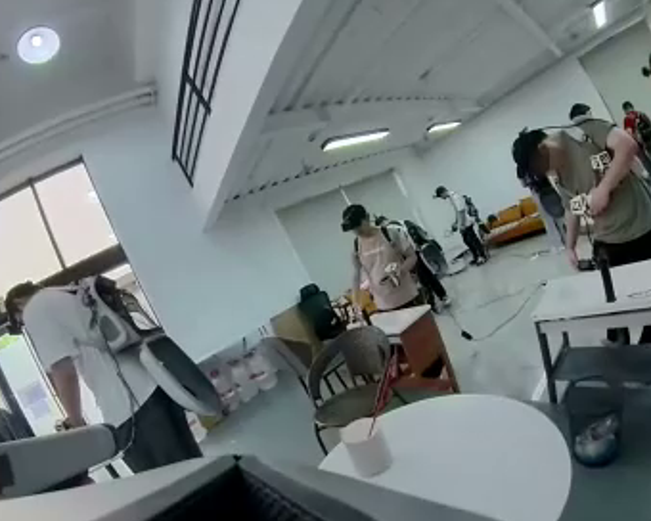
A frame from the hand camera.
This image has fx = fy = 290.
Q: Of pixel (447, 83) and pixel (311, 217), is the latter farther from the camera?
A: yep
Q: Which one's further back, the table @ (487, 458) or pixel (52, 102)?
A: pixel (52, 102)
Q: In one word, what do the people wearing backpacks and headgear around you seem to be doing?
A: Recording
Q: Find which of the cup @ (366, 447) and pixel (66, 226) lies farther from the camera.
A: pixel (66, 226)
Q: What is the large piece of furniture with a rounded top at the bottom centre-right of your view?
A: A white round table
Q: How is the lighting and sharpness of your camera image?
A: The room is brightly lit, with glare at the windows and a slightly soft, low-resolution image.
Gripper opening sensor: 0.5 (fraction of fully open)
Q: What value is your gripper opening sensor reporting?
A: 0.5 of fully open
